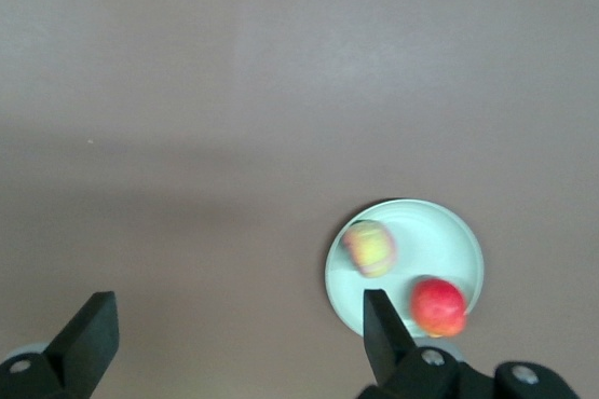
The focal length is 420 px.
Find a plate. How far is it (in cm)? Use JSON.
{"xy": [436, 244], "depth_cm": 61.8}
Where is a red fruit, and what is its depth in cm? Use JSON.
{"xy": [436, 305], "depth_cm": 56.3}
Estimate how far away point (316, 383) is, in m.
0.66
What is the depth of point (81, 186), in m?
0.63
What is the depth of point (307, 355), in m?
0.65
